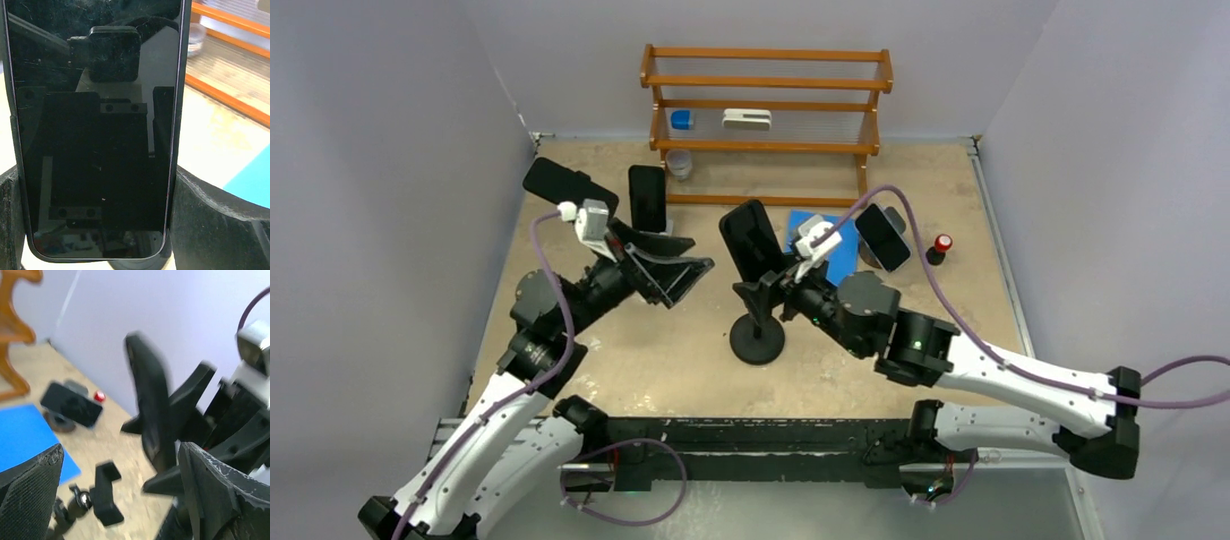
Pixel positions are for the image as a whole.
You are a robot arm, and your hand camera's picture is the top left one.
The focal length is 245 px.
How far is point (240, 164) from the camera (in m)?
0.448
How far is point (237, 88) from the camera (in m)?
0.539
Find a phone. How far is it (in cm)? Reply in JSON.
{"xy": [94, 124], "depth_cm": 10.1}
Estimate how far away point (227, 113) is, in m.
0.509
